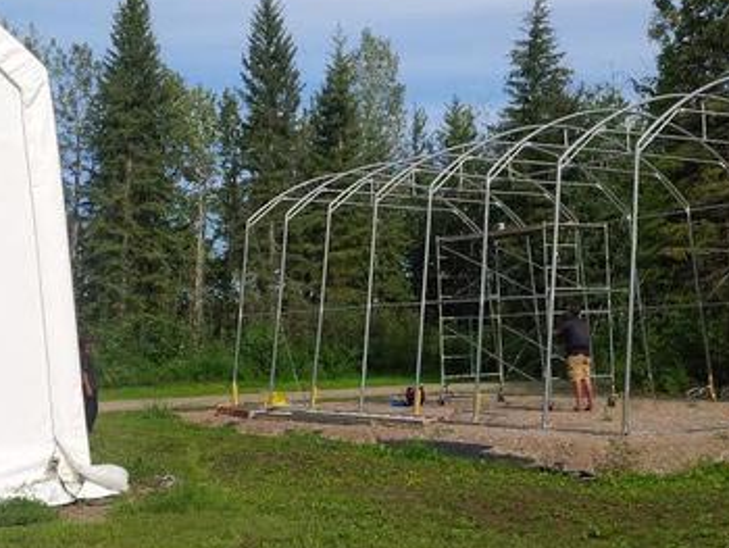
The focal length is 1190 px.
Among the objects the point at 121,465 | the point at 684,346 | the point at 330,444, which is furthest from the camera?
the point at 684,346

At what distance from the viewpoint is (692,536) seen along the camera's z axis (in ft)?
27.8

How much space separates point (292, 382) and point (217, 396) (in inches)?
201

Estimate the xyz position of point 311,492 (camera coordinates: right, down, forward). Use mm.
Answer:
(-501, 2057, 11296)

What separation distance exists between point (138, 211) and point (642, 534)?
36433 mm

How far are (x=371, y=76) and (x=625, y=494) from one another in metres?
48.5

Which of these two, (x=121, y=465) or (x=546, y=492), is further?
(x=121, y=465)

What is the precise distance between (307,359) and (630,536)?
90.2 ft

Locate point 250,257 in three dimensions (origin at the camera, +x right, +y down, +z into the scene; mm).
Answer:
(-4270, -630, 44786)

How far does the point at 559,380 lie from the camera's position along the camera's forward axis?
86.3 feet

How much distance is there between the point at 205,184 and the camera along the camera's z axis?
160 feet

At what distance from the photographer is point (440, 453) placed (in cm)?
1399

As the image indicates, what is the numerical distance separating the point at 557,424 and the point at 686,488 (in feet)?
15.4

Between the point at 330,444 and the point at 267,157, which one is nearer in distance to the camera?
the point at 330,444

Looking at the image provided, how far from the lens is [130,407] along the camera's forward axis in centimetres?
2476

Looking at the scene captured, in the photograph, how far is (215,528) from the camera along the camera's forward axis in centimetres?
919

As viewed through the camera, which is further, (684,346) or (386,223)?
(386,223)

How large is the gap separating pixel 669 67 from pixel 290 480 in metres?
16.2

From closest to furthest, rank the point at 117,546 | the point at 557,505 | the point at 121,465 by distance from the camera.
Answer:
1. the point at 117,546
2. the point at 557,505
3. the point at 121,465

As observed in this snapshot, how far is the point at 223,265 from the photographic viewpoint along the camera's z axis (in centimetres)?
4744

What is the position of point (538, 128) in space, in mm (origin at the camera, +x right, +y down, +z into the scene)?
(2288, -1920, 15658)

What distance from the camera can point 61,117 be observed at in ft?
152

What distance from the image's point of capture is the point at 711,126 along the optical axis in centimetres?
2389
